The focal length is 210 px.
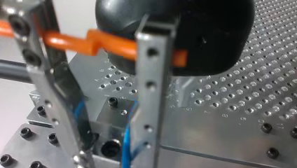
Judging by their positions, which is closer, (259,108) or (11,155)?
(11,155)

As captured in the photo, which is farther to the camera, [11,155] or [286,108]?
[286,108]

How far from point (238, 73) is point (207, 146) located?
137mm

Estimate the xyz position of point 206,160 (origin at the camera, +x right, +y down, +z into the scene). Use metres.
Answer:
(0.053, 0.069, 0.204)

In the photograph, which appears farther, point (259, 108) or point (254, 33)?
point (254, 33)

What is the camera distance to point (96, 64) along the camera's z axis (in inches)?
11.91

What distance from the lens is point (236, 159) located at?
207mm

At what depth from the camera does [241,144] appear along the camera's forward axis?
8.60 inches

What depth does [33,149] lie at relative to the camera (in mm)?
204

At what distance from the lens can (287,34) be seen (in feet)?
1.263

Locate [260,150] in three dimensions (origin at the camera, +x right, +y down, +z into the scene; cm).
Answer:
(11.1, 6.2, 21.4)

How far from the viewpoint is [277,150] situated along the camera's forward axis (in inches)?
8.22

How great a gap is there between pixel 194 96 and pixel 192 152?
78mm

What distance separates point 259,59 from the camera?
1.081 ft

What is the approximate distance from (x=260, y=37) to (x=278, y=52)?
0.046m

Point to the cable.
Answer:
(127,147)

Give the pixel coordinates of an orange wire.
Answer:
[105,43]

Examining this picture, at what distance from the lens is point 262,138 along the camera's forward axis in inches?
8.84
